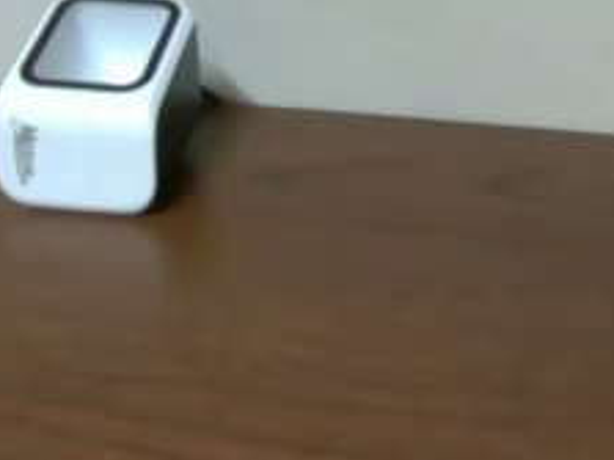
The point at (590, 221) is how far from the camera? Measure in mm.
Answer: Somewhere near 485 mm.
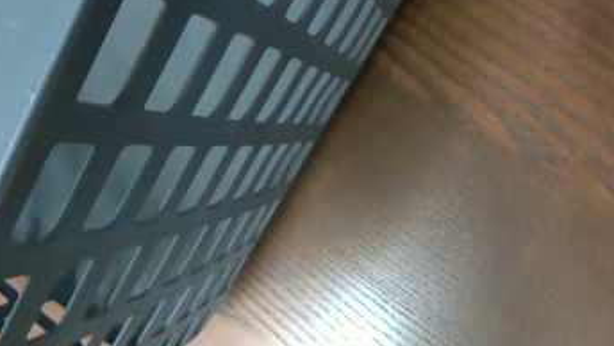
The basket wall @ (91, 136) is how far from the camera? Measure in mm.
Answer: Somewhere near 125 mm.
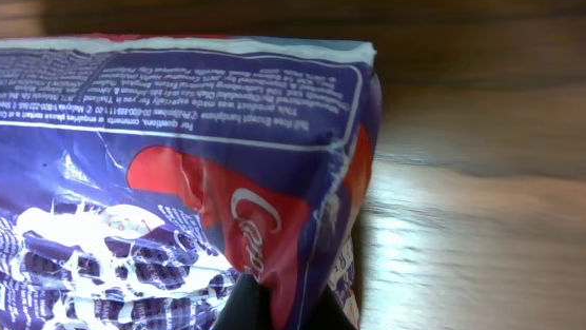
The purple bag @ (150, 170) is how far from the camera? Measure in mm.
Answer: Somewhere near 70 mm.
